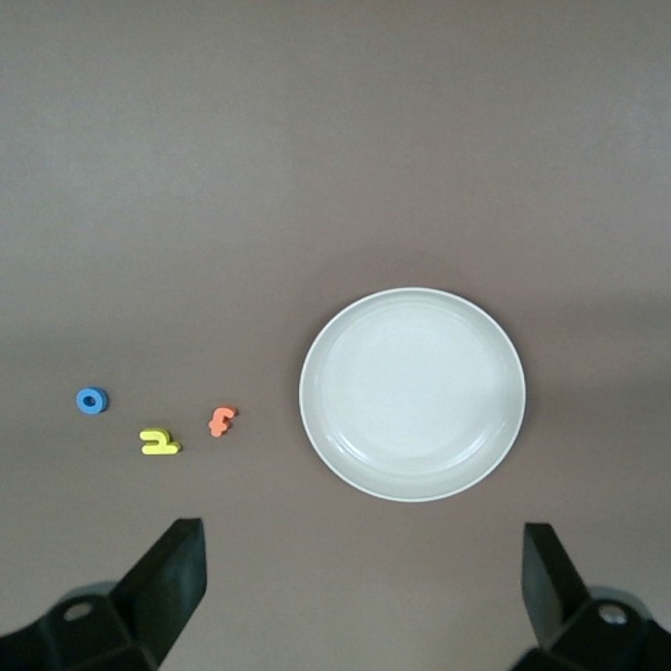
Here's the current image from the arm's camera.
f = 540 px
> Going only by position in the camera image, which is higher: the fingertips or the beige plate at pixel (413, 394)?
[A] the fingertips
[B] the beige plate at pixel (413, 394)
[B] the beige plate at pixel (413, 394)
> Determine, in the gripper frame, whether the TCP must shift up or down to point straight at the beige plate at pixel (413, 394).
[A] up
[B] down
[B] down
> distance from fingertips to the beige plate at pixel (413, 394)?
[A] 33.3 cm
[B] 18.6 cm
[A] 33.3 cm
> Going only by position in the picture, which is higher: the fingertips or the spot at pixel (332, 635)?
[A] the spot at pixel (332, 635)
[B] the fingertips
[B] the fingertips
